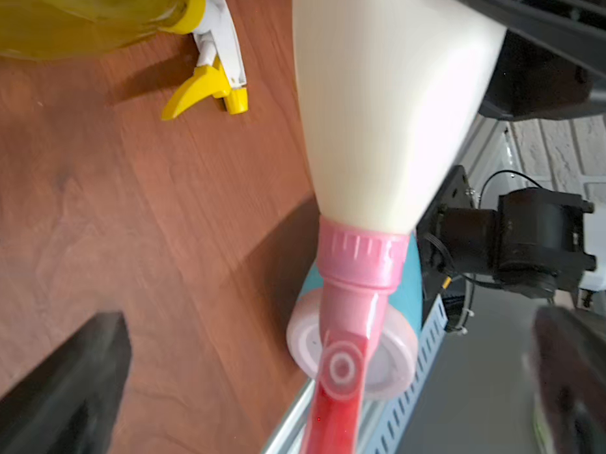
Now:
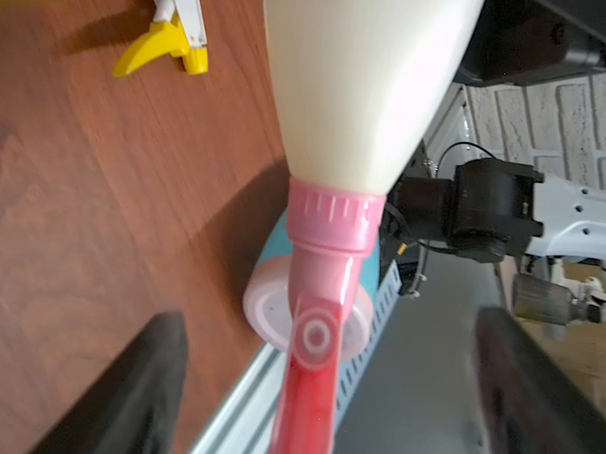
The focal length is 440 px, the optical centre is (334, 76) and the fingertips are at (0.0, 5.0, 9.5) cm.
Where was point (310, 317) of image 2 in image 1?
[337, 350]
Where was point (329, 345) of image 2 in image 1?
[354, 376]
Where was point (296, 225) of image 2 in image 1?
[325, 262]
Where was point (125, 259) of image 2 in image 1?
[173, 294]
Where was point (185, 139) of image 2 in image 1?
[228, 176]
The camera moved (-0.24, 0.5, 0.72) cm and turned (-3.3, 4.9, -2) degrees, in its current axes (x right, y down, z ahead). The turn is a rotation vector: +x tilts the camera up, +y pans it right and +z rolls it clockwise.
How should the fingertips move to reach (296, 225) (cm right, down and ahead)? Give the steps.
Match in image 1: (325, 262)
Lens distortion: small, but non-square pixels can throw off triangulation
Depth by eye ≈ 12.6 cm
Right of the camera ≈ -1.1 cm
Down from the camera ≈ 4.0 cm
From the fingertips = (right, down, depth) - fingertips = (-1.1, 4.0, 12.6) - (0.0, 5.0, 9.5) = (-1.1, -1.0, 3.1) cm
If I closed now, would that point be between the fingertips? no
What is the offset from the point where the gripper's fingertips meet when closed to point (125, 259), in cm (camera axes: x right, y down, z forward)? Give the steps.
Match in image 1: (173, 294)
Lens distortion: small
Without the rotation = (173, 294) rotated by (3.3, -4.9, 2) degrees = (127, 264)
Parallax in y = 264 - 259 = 5 px, too small to triangulate
Depth by eye ≈ 24.1 cm
Right of the camera ≈ -11.4 cm
Down from the camera ≈ 9.4 cm
From the fingertips = (right, down, depth) - fingertips = (-11.4, 9.4, 24.1) - (0.0, 5.0, 9.5) = (-11.4, 4.4, 14.6) cm
If I closed now, would that point be between the fingertips? no
